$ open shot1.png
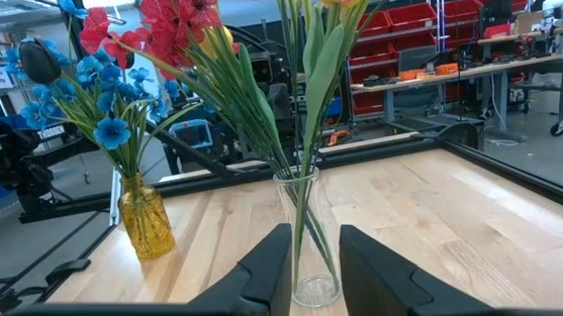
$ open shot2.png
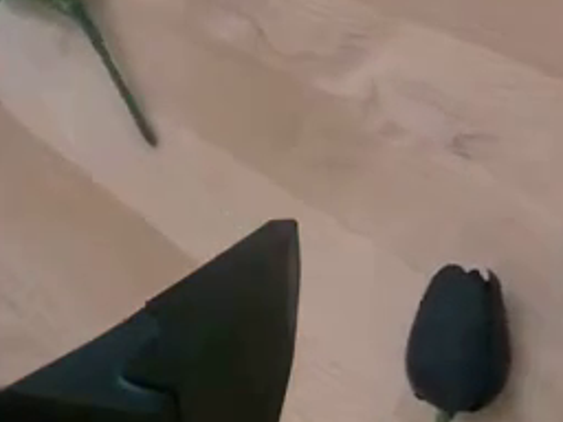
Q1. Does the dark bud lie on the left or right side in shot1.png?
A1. left

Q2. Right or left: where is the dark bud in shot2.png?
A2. right

